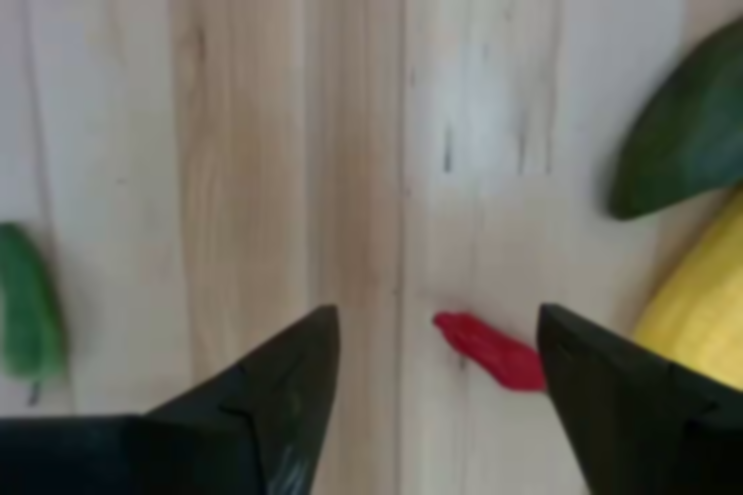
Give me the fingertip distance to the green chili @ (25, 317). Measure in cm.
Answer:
14.2 cm.
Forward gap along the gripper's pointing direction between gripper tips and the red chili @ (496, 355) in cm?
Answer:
3.9 cm.
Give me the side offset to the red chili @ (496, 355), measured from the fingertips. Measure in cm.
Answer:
2.4 cm right.
